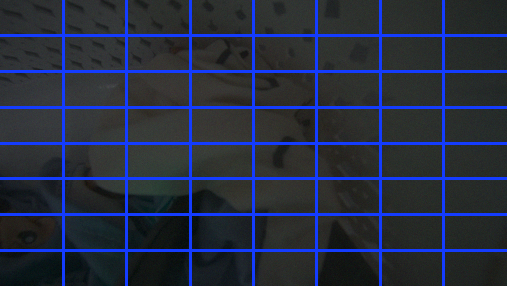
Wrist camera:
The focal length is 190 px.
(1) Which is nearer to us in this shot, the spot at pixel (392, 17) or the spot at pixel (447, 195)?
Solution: The spot at pixel (392, 17).
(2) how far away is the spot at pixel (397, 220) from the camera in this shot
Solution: Approximately 13.9 cm.
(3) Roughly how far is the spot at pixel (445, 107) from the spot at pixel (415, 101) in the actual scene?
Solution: Approximately 2.0 cm.
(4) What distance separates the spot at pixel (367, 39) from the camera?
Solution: Approximately 10.6 cm.
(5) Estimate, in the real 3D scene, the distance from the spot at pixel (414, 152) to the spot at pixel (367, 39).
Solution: Approximately 7.9 cm.
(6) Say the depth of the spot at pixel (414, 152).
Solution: Approximately 12.5 cm.
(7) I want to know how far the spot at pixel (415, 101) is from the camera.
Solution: Approximately 11.6 cm.
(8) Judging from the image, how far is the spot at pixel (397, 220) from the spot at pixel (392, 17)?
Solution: Approximately 13.5 cm.
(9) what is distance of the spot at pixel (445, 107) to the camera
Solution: Approximately 11.5 cm.
